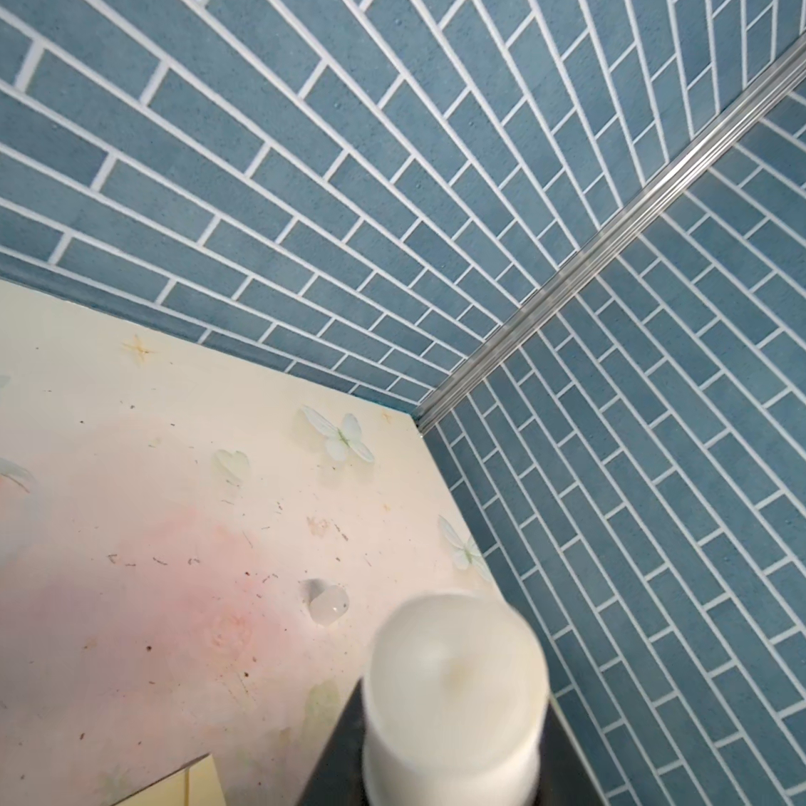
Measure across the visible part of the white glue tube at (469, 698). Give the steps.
Physical span ~ 2.3 cm
Edges: (363, 698), (547, 698)
Apparent span = 547 - 363 = 184 px
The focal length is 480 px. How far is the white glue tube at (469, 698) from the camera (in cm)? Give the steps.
Depth = focal length * physical span / apparent span = 480 * 2.3 / 184 = 6.0 cm
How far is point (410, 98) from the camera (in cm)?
46.2
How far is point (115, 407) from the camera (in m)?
0.400
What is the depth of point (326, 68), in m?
0.411
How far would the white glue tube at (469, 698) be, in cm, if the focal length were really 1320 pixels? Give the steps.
Depth = focal length * physical span / apparent span = 1320 * 2.3 / 184 = 16.5 cm
